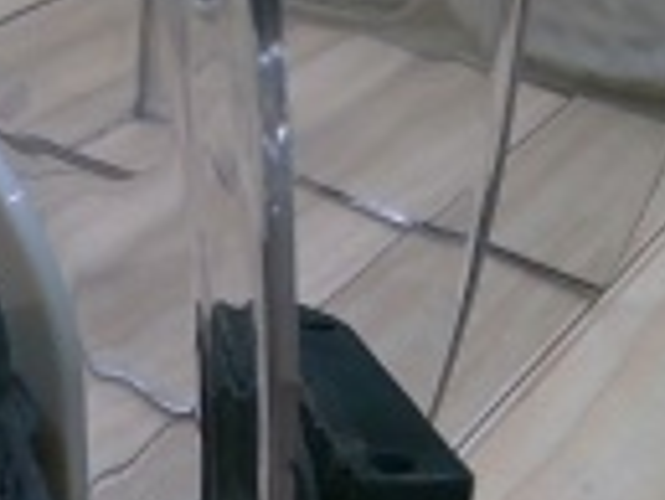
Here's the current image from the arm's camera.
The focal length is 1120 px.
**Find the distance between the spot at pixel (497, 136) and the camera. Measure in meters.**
0.291 meters

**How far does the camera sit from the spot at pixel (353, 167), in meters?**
0.278 meters

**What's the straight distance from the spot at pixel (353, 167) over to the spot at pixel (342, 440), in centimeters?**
19.8 centimeters

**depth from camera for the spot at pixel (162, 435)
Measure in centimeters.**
20.0 centimeters

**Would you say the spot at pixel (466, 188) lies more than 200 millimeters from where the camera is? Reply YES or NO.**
YES

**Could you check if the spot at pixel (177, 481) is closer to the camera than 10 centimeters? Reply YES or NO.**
NO

